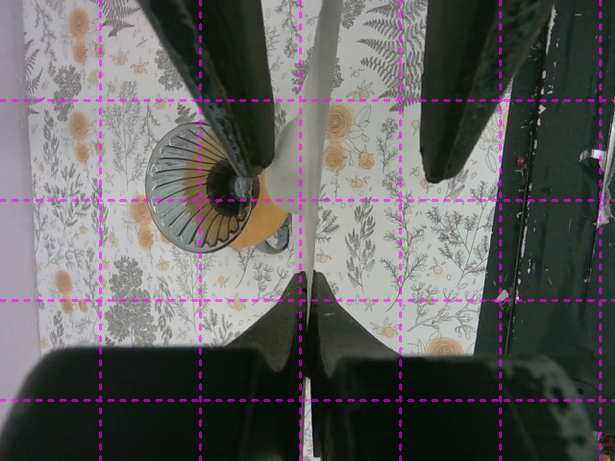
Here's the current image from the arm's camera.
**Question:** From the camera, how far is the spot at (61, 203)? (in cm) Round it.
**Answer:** 61

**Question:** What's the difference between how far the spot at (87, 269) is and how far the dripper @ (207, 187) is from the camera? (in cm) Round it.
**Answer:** 23

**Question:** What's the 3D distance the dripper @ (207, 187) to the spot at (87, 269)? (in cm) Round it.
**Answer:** 36

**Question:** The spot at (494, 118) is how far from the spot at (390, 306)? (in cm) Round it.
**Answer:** 23

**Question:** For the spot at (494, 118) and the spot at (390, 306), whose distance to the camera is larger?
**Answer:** spot at (390, 306)

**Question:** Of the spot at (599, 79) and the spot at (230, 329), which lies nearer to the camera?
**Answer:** spot at (599, 79)

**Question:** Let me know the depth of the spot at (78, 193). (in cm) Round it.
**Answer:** 59

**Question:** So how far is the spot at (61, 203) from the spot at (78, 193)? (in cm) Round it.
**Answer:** 4

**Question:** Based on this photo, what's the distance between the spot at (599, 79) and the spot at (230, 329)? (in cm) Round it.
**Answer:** 50

